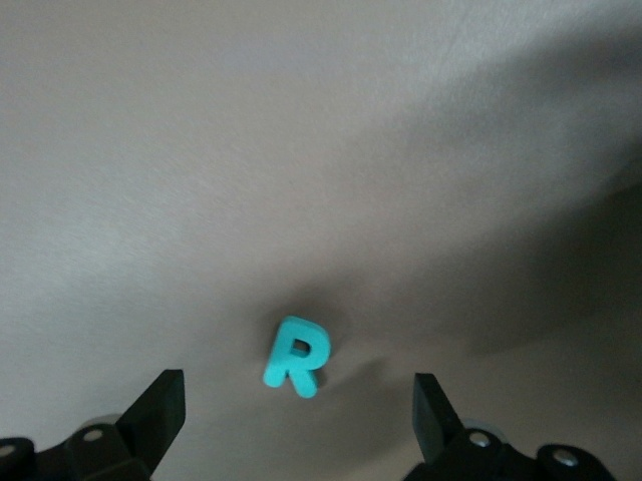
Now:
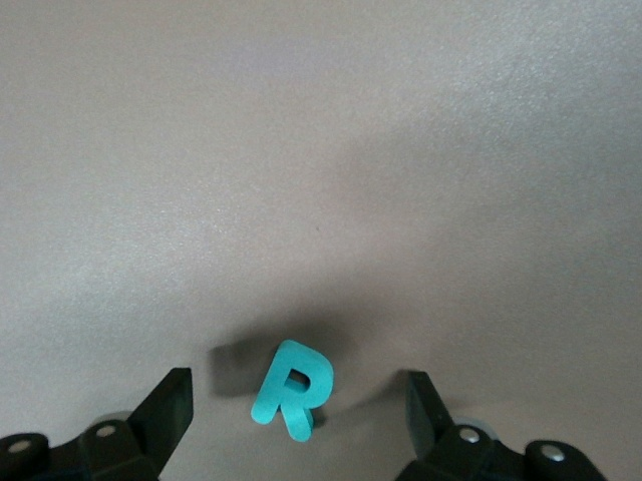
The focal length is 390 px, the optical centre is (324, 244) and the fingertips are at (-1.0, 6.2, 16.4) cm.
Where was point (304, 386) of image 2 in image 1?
[306, 352]
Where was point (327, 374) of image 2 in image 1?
[325, 341]
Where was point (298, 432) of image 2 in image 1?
[305, 391]
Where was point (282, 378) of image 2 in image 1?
[287, 347]
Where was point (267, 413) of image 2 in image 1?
[276, 378]
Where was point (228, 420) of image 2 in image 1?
[240, 382]
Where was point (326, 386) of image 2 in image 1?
[325, 351]
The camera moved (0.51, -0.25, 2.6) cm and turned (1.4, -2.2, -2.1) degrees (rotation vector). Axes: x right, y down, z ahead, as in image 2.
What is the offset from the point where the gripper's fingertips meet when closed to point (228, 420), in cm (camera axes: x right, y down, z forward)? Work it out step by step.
Match in image 1: (240, 382)
Lens distortion: small
Without the rotation = (240, 382) rotated by (-1.4, 2.2, 2.1) degrees = (250, 389)
Shift in y = 389 − 420 = -31 px
Pixels from centre = 389 − 244 = 145 px
Depth = (focal length × move down − pixels from centre × move ahead) / shift = (390 × (-0.25) − 145 × 2.6) / (-31) = (-97.5 − 377) / (-31) = -474.5 / (-31) = 15.3 cm
Right of the camera = (x − centre x) × depth / focal length = (228 − 324) × 15.3 / 390 = -3.8 cm
Down from the camera = (y − centre y) × depth / focal length = (420 − 244) × 15.3 / 390 = 6.9 cm
From the fingertips = (right, down, depth) − fingertips = (-3.8, 6.9, 15.3) − (-1.0, 6.2, 16.4) = (-2.8, 0.7, -1.1) cm
Between the fingers? maybe
